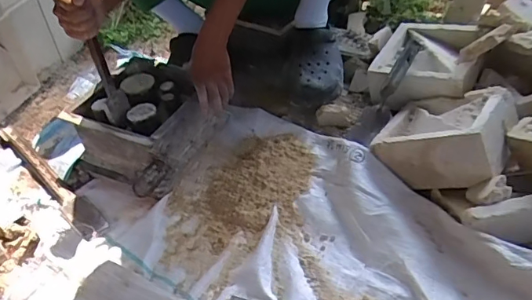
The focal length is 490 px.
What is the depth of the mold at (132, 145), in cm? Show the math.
Opposite edges: (80, 157), (194, 92)
Real span: about 27.6 cm
Span in pixels = sqrt((194 - 80)^2 + (157 - 92)^2) = 131 px
Distance from the camera = focal length * real span / span in pixels = 490 * 27.6 / 131 = 103.2 cm
